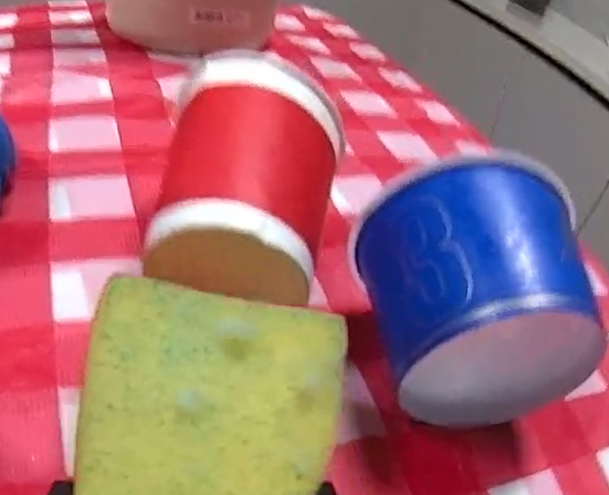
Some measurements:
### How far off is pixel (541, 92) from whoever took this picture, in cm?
142.7

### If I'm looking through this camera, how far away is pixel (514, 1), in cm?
196.3

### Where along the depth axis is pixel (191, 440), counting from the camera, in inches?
4.2

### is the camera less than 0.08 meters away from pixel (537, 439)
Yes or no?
no

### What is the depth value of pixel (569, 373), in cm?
15.1

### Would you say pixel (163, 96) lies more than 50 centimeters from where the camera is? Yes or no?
no

